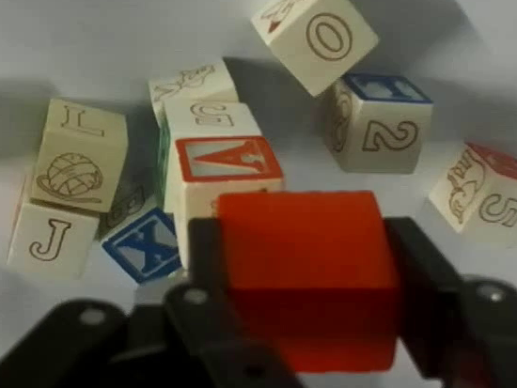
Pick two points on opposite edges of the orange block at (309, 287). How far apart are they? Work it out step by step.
Physical size ≈ 4.3 cm
Endpoints: (307, 191), (311, 373)
Size in pixels = √((311 - 307)² + (373 - 191)²) = 182 px
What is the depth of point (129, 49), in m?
0.270
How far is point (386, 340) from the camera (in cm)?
15.3
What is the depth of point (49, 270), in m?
0.283
